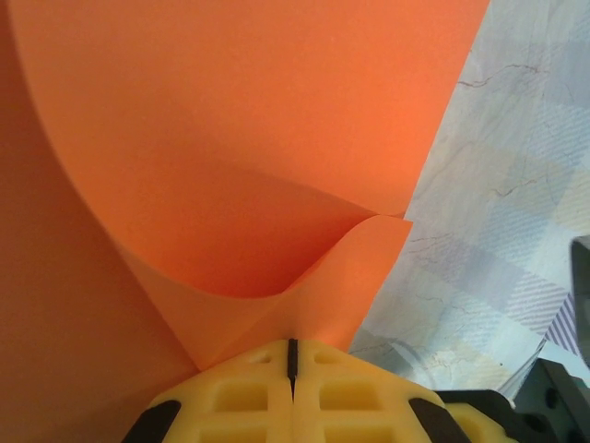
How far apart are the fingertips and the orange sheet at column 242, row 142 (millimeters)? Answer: approximately 59 mm
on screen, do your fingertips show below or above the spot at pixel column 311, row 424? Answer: above
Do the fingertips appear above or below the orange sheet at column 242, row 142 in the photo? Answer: below
